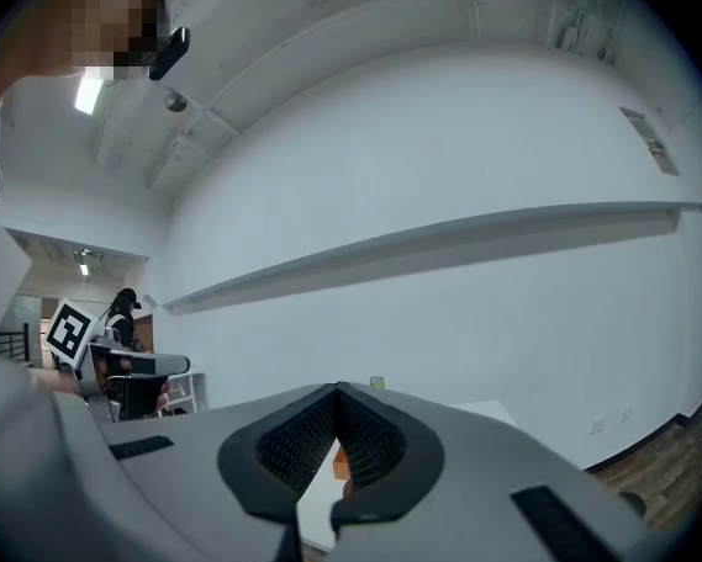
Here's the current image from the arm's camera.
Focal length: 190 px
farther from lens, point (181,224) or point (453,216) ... point (181,224)
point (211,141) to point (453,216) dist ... 237.4 centimetres
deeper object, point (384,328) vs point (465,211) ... point (384,328)
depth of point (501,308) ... 69.2 centimetres
